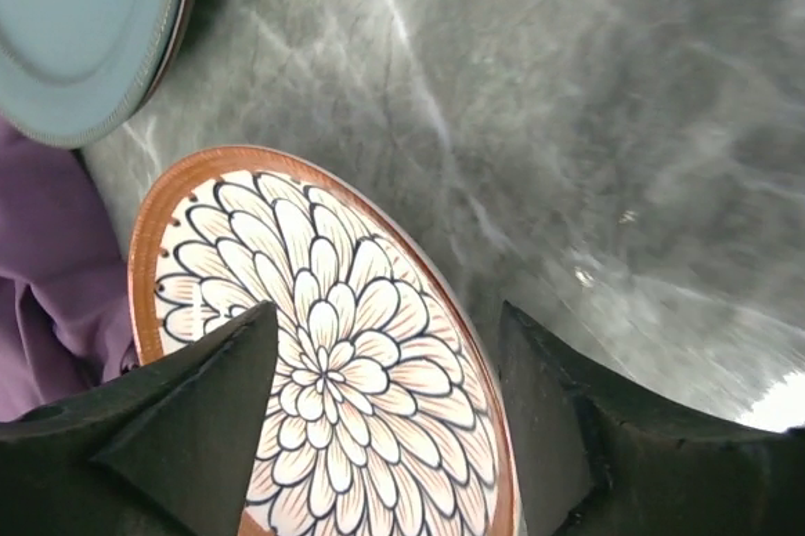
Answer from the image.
1. Quick check: fingertips to the teal plate located at (67, 8), along the approach axis, how far? [centimeters]
16.7
2. Relative to the hand, does the teal plate located at (67, 8) fall on the left or right?
left
3. my fingertips and the brown-patterned plate located at (383, 482): how far apart? [centimeters]
10.8
